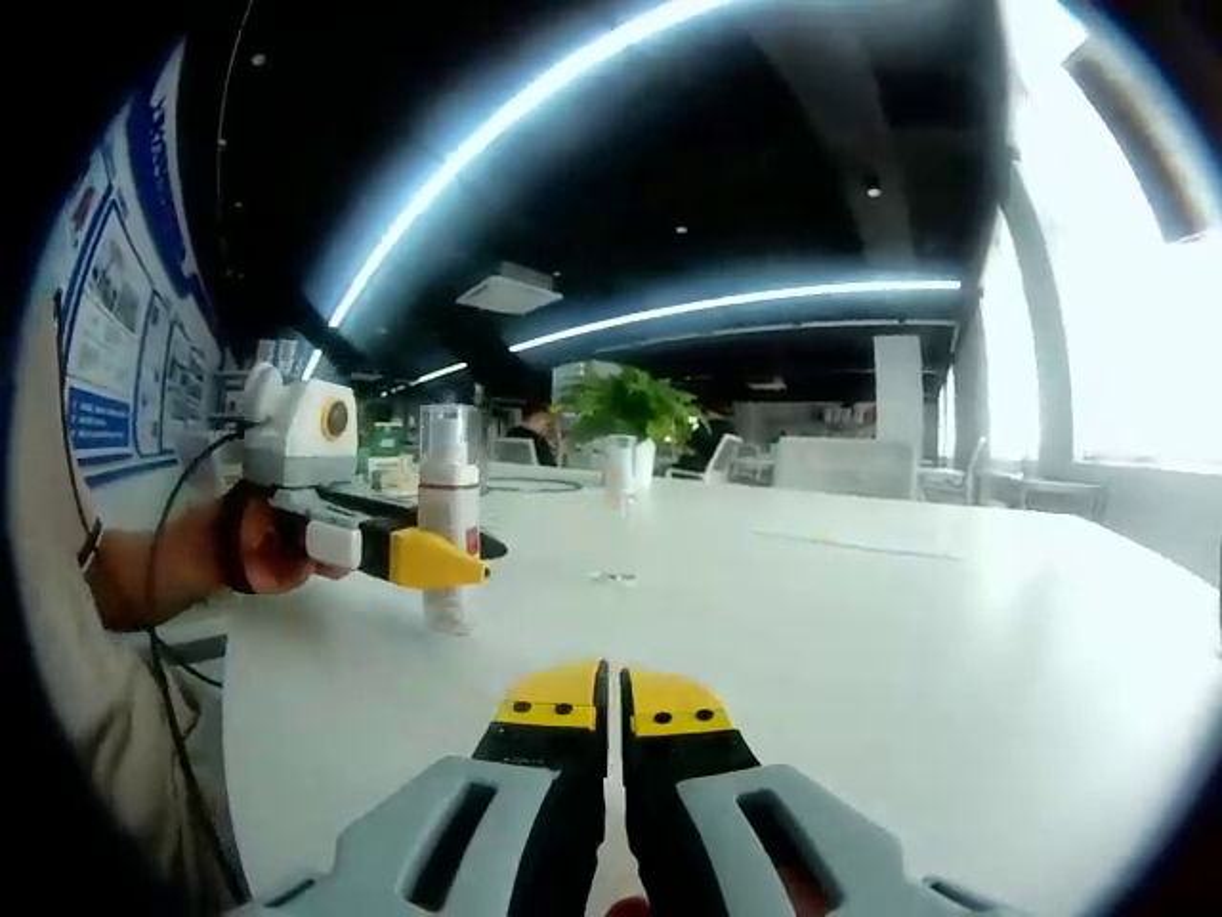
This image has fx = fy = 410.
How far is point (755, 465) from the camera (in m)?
3.458
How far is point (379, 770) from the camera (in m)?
0.091
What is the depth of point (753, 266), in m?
3.219
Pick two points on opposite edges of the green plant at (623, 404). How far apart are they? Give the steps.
Real size ≈ 35.6 cm
Edges: (561, 400), (700, 411)
Size in pixels = √((700 − 561)² + (411 − 400)²) = 139 px
